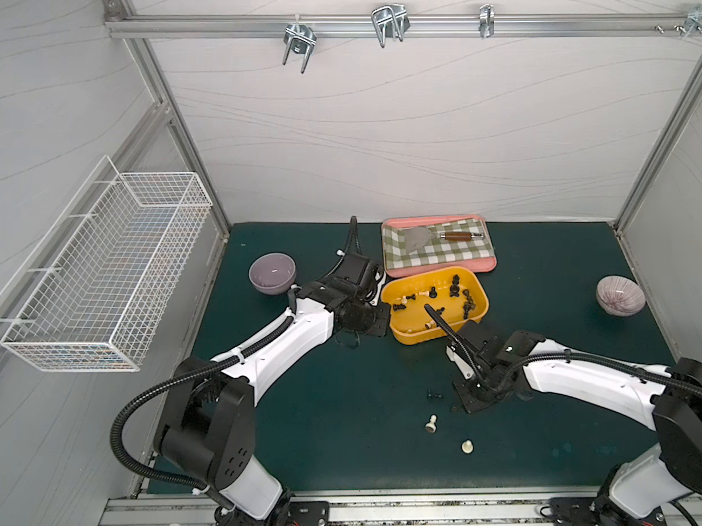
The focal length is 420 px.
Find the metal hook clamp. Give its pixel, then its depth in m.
(486, 26), 0.792 m
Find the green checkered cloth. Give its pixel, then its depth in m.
(434, 251), 1.169 m
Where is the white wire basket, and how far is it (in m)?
(93, 290), 0.696 m
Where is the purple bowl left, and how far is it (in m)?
(273, 273), 1.078 m
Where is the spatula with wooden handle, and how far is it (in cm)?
(415, 237), 119.2 cm
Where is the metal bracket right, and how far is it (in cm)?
(695, 20), 77.8 cm
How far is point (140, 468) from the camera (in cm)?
44.1
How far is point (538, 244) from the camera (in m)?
1.209
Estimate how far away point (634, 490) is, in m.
0.601
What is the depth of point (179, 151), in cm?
102.5
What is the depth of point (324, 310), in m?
0.603
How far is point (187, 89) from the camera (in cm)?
94.5
